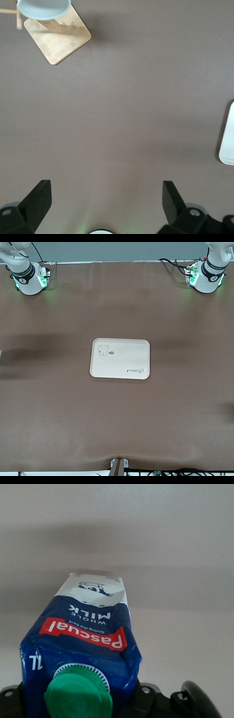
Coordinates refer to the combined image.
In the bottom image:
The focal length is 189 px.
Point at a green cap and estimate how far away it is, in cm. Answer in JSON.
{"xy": [78, 697], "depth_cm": 9.4}
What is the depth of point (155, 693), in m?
0.11
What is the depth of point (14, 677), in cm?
46.4
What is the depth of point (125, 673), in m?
0.10
